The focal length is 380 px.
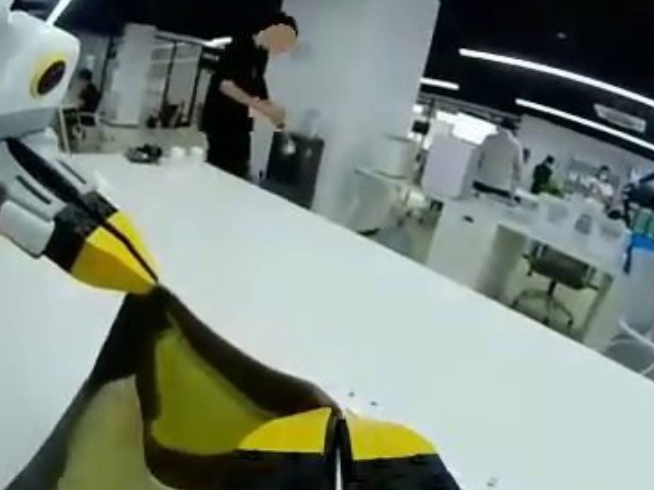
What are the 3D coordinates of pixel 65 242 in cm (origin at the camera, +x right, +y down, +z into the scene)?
(-13.6, -0.2, 16.5)

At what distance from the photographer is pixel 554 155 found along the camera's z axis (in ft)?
16.93

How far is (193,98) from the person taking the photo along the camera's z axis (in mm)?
5391

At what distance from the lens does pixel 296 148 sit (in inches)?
111.02

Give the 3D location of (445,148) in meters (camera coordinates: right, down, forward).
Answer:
(0.774, -0.633, 2.363)

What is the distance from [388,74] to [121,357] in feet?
10.88

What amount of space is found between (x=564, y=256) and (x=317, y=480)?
321.8 cm

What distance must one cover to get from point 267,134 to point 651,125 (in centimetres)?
545.9

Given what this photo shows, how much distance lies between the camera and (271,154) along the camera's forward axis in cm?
291.4

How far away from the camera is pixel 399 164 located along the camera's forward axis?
2589 mm

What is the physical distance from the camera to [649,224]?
3.72 meters

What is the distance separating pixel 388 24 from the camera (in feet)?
9.29

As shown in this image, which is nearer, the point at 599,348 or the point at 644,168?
the point at 599,348

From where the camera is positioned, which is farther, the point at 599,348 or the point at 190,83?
the point at 190,83

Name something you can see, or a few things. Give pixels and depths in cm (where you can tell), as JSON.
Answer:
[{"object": "garment", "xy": [157, 427], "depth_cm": 17.9}, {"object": "person", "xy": [240, 94]}]

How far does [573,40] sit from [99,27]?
6.34m

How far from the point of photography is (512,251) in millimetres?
2495

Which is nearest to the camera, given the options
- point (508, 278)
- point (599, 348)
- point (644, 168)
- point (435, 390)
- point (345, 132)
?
point (435, 390)
